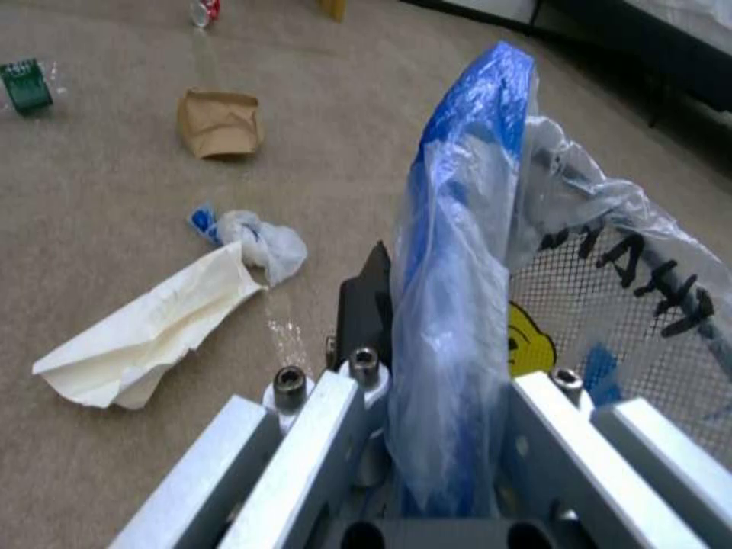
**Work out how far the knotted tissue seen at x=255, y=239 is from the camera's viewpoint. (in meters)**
Roughly 0.567 meters from the viewpoint.

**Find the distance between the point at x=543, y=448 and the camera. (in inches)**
Maybe 3.0 inches.

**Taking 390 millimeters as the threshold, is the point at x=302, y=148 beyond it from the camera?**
yes

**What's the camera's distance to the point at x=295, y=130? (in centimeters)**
Somewhere near 88.3 centimeters.

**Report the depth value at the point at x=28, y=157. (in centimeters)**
Estimated at 59.7 centimeters.

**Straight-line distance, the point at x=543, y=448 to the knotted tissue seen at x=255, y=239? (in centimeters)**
53.6 centimeters or so.

